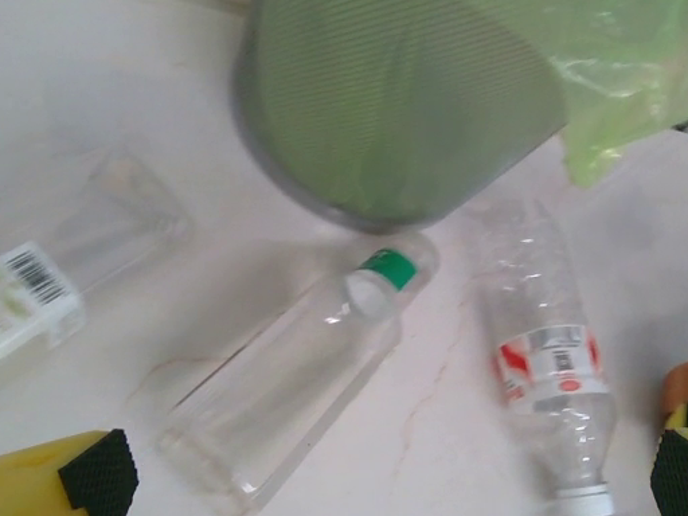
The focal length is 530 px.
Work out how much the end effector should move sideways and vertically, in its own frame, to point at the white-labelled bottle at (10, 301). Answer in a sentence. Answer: To line the gripper up with the white-labelled bottle at (10, 301) in its own frame, it should move 16.2 cm to the left and 4.2 cm down.
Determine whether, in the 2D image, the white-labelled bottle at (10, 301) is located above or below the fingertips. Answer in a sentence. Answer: In the 2D image, the white-labelled bottle at (10, 301) is above the fingertips.
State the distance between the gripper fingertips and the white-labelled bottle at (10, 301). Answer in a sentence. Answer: The fingertips are 20.9 cm from the white-labelled bottle at (10, 301).
